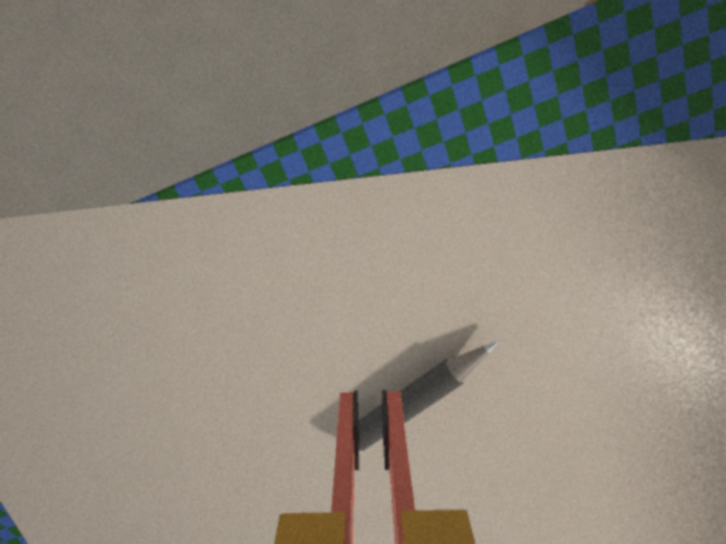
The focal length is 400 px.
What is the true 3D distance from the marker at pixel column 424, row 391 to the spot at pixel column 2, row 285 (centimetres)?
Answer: 25.7 cm
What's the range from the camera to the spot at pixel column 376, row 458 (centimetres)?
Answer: 28.7 cm
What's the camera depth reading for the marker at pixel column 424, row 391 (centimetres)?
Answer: 24.4 cm
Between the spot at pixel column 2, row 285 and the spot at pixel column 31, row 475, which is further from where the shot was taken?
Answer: the spot at pixel column 31, row 475
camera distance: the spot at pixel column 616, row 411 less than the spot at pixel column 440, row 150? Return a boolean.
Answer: false
